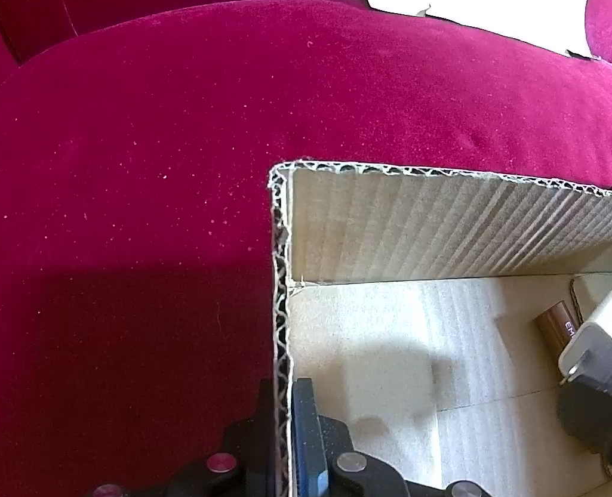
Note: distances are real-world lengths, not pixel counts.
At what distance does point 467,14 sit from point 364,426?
366 mm

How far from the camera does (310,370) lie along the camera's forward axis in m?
0.127

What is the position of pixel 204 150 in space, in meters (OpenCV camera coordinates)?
(-0.051, -0.052, 0.179)

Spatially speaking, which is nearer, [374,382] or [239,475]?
[239,475]

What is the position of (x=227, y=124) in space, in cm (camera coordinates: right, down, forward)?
(-4.1, -6.8, 18.9)

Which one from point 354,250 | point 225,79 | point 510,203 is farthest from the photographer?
point 225,79

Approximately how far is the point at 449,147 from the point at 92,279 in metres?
0.194

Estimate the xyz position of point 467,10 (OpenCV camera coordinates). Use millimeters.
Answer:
(160, -240, 281)

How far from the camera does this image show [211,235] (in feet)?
0.501

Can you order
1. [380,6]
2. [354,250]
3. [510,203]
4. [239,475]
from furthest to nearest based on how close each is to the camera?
[380,6] > [354,250] > [510,203] > [239,475]

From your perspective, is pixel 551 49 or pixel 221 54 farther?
pixel 551 49

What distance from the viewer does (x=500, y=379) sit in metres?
0.128

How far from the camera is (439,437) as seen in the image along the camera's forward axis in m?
0.117

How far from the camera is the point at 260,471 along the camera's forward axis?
0.069 m

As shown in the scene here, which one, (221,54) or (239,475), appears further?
(221,54)

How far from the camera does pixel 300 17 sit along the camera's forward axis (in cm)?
26.2

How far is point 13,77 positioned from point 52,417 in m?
0.325

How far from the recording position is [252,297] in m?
0.140

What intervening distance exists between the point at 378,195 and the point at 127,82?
0.207m

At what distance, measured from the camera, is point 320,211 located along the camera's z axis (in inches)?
4.17

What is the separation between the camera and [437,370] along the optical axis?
129 mm

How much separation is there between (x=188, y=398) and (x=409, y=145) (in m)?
0.163

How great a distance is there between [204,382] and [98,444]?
1.97 inches
